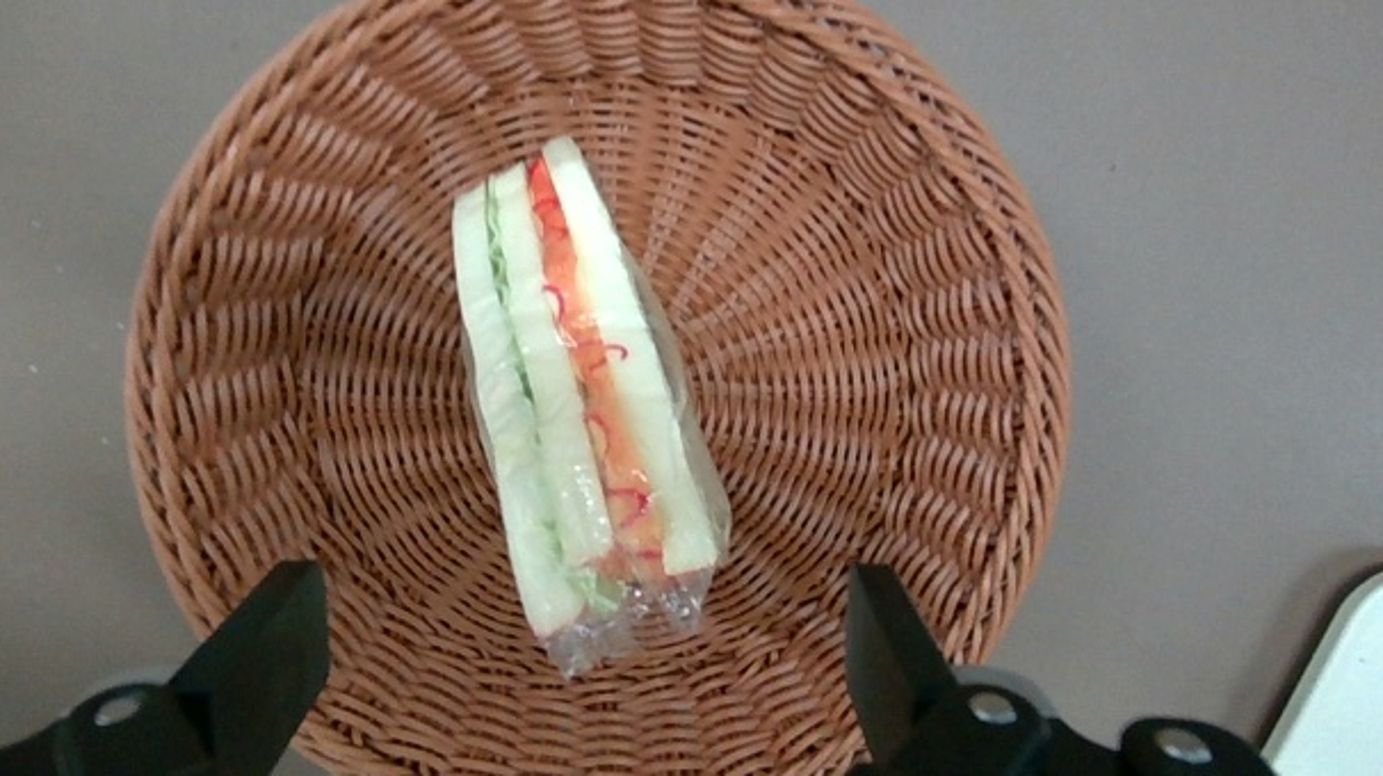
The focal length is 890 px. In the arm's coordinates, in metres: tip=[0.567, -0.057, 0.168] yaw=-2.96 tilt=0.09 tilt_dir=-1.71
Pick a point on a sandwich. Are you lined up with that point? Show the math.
Sandwich: at (583, 407)
Where the gripper would land: (600, 507)
Error right in the image ≈ -0.005 m
Error up in the image ≈ 0.019 m
Image right, in the arm's axes = (cos(yaw), sin(yaw)) = (cos(-2.96), sin(-2.96)) = (-0.984, -0.181)
Image up, in the arm's axes = (-sin(yaw), cos(yaw)) = (0.181, -0.984)
Move = error right × image right + error up × image up = -0.005 × (-0.984, -0.181) + 0.019 × (0.181, -0.984) = (0.008, -0.018) m
New position = tip + move = (0.567, -0.057) + (0.008, -0.018) = (0.575, -0.075) m
Length of the move = √(0.008² + (-0.018)²) = 0.01970 m
Lined up (within 0.02 m)? 0.01970 < 0.02, so yes
